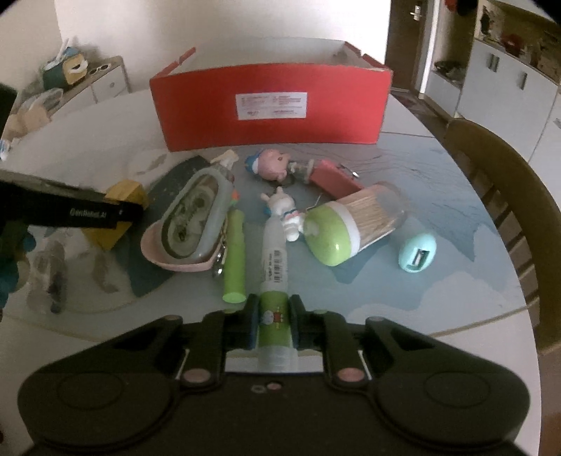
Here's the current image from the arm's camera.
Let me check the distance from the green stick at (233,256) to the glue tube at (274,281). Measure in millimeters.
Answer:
Roughly 61 millimeters.
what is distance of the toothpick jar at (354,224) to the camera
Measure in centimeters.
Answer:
Roughly 17.8 centimeters.
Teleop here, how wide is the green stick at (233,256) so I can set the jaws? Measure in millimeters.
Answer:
I'd say 17 millimeters.
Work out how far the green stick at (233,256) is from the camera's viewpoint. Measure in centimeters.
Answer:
That's 19.6 centimeters.
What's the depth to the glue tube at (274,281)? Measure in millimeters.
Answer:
Its depth is about 144 millimeters.
